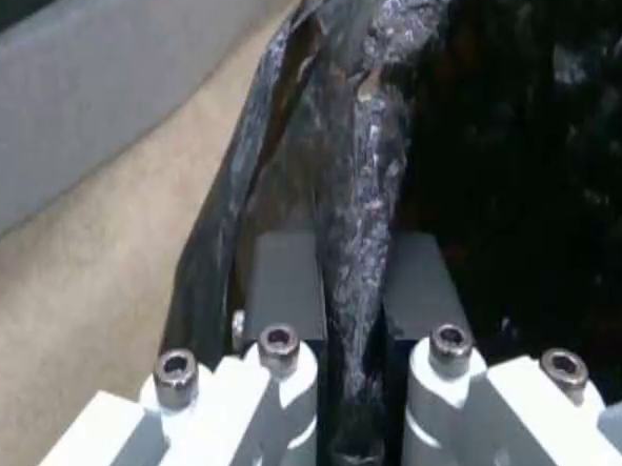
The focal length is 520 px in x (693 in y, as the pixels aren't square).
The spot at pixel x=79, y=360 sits 20 inches from the camera.
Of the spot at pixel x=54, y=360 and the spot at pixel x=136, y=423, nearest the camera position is the spot at pixel x=136, y=423.
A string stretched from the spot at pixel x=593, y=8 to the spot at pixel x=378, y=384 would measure 5 inches.
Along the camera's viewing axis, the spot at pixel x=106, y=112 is 25 inches out.
